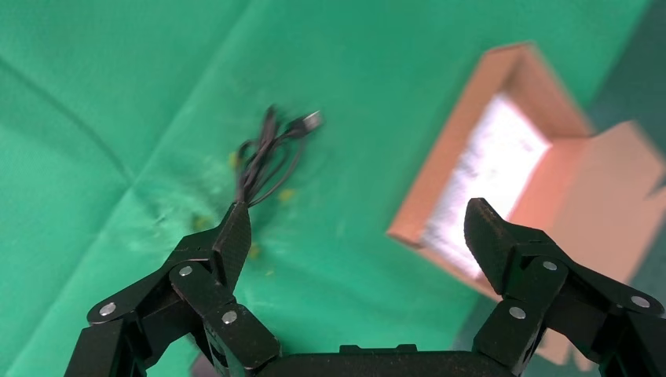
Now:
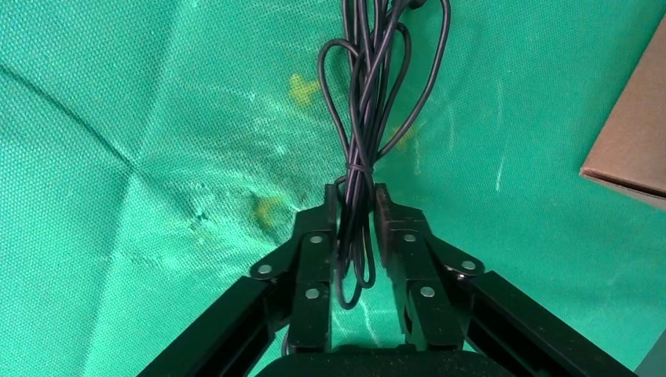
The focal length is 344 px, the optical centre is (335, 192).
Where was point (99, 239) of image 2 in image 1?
[95, 223]
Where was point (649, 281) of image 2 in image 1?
[435, 313]
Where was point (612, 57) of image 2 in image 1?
[401, 173]
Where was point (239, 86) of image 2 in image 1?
[202, 153]
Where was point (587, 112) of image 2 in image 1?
[390, 199]
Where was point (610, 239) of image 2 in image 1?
[408, 279]
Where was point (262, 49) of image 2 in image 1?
[218, 138]
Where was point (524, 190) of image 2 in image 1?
[354, 238]
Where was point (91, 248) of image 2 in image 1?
[88, 228]
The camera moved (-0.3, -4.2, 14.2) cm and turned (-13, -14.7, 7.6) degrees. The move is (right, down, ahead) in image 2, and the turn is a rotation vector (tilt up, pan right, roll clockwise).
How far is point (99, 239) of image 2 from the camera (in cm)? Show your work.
Match in image 1: (95, 223)
Lens distortion: small
Corrected for the turn = (95, 223) rotated by (13, 14.7, -7.6) degrees = (209, 168)
Parallax in x = 209 - 99 = 110 px
Pixels from centre = 209 - 335 = -126 px
Depth = (focal length * move right - pixels from centre * move ahead) / parallax = (344 * (-0.3) - (-126) * 14.2) / 110 = (-103.2 - (-1789.2)) / 110 = 1686 / 110 = 15.3 cm
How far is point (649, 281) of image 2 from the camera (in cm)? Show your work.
Match in image 1: (435, 313)
Lens distortion: small
Corrected for the turn = (435, 313) rotated by (13, 14.7, -7.6) degrees = (544, 218)
Parallax in x = 544 - 649 = -105 px
Pixels from centre = 544 - 335 = 209 px
Depth = (focal length * move right - pixels from centre * move ahead) / parallax = (344 * (-0.3) - 209 * 14.2) / (-105) = (-103.2 - 2967.8) / (-105) = -3071 / (-105) = 29.2 cm
